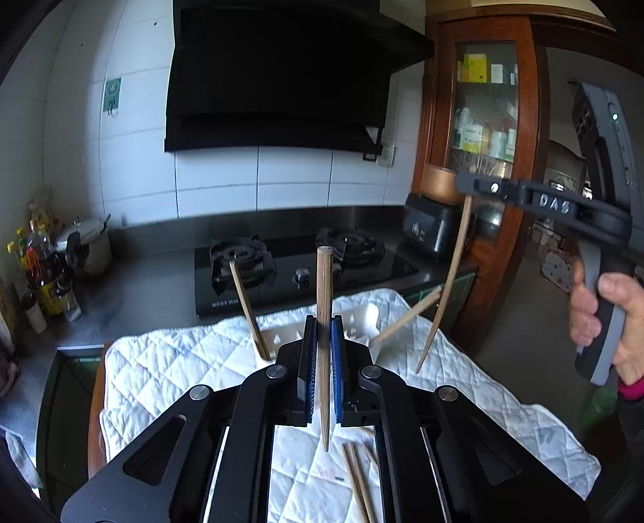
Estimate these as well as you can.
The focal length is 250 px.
### the depth at the round wooden chopstick at pixel (323, 322)? (in cm)
Its depth is about 11.9 centimeters.

### Give me the depth of point (444, 151). (in cm)
109.5 centimeters, roughly.

### In this photo, does point (145, 103) lie less than 110 centimeters from the point the shot was taken from?
yes

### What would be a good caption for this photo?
A black gripper holds a wooden stick above a white quilted mat in a kitchen.

### how far away is point (446, 98) from the camera in this shot
(in cm)
Point (446, 98) sits about 97.5 centimeters away.

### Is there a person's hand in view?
Yes, a hand is visible at the right side of the photo.

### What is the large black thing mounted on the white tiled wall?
It is a range hood.

